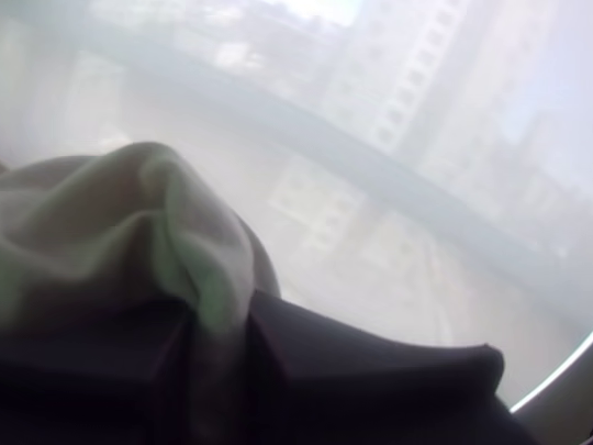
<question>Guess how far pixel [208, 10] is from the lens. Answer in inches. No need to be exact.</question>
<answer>19 inches.</answer>
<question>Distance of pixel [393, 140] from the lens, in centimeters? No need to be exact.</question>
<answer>52 centimeters.</answer>
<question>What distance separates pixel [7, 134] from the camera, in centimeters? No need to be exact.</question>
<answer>64 centimeters.</answer>
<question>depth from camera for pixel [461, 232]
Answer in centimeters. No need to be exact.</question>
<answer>55 centimeters.</answer>
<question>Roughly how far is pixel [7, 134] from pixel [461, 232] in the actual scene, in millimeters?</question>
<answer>923 millimeters.</answer>
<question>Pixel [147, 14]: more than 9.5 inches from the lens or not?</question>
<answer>Yes.</answer>
